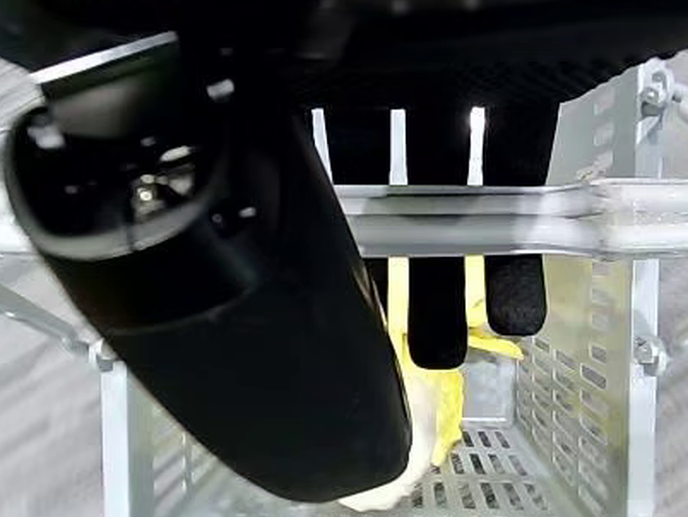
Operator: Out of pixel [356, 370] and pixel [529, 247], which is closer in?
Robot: pixel [356, 370]
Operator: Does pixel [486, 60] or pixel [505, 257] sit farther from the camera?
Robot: pixel [505, 257]
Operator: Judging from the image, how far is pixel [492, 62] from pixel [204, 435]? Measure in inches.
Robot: 2.5in
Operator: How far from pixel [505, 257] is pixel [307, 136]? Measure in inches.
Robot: 2.9in
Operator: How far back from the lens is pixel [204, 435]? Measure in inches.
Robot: 2.9in
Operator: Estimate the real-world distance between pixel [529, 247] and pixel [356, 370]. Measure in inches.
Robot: 2.6in
